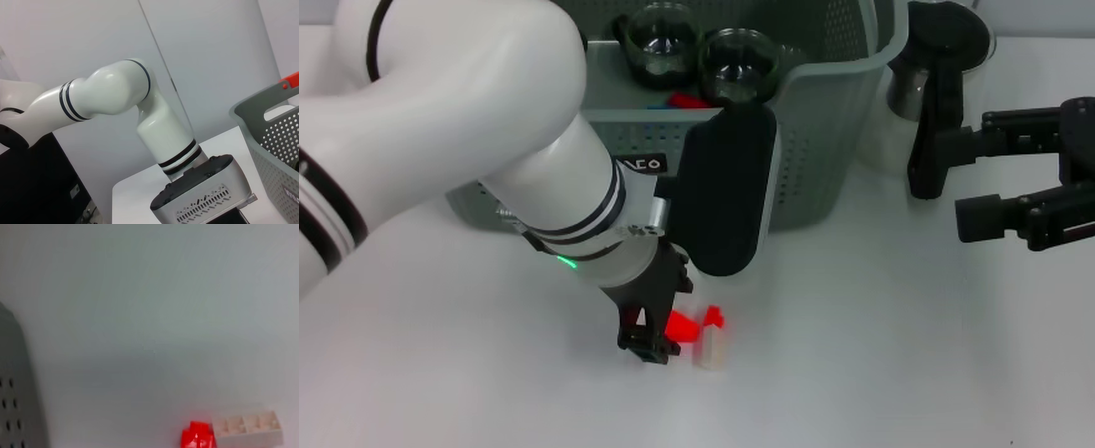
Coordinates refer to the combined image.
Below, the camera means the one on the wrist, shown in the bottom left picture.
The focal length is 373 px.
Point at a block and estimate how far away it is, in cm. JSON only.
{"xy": [232, 435], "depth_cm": 17.9}
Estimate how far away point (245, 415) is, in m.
0.189
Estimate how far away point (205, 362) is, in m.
0.203
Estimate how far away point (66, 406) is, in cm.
21.4
